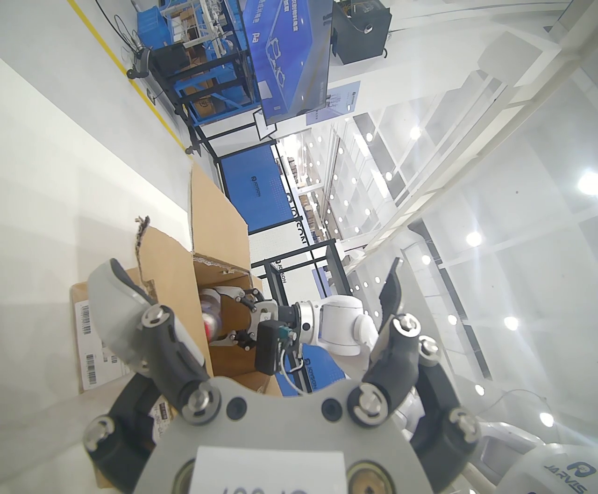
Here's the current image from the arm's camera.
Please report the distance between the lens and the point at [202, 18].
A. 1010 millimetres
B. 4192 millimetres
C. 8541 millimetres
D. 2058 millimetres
D.
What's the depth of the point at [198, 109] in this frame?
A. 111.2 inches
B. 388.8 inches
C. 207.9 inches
A.
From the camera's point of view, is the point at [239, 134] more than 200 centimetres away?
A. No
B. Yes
B.
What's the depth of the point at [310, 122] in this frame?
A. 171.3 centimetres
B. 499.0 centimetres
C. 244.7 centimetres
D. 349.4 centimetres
D.
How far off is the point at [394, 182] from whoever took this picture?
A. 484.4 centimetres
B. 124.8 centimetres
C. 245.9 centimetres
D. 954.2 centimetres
A.
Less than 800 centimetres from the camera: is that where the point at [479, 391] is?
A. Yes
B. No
A.
